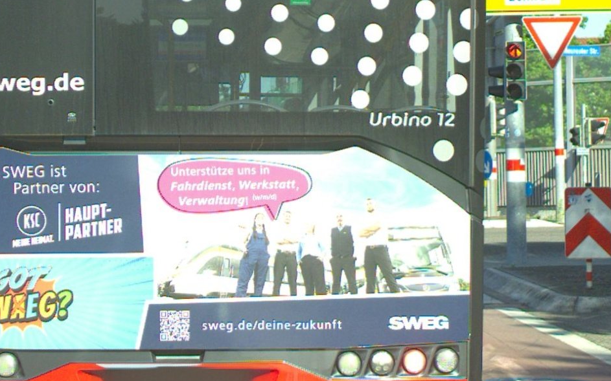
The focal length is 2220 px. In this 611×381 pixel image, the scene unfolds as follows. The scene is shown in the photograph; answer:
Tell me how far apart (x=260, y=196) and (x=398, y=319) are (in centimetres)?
76

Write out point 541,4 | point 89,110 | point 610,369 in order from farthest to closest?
point 541,4
point 610,369
point 89,110

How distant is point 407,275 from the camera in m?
9.12

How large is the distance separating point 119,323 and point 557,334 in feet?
36.8

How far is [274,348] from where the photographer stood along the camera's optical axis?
903 cm

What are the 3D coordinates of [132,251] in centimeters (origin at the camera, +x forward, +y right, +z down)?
(903, -71, 25)

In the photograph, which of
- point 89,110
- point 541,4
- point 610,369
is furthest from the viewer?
point 541,4

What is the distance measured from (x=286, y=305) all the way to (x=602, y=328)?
11.9 meters

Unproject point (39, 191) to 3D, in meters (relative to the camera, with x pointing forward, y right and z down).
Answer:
(9.03, -1.08, 0.01)

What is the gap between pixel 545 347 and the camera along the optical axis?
18473mm

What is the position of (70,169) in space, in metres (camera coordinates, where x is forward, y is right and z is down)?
(9.06, -0.96, -0.08)

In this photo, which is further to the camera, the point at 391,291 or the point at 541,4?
the point at 541,4

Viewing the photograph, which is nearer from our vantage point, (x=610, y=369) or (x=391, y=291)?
(x=391, y=291)

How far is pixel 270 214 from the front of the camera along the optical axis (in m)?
9.07

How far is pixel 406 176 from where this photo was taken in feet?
30.0

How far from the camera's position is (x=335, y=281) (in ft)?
29.7

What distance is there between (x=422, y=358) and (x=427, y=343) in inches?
3.4

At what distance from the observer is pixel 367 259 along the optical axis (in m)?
9.04

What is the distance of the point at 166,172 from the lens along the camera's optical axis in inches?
356

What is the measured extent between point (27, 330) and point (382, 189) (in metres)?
1.55

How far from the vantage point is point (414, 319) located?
9.11 meters

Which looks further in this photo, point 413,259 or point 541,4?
point 541,4

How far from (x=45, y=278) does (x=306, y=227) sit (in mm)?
1082
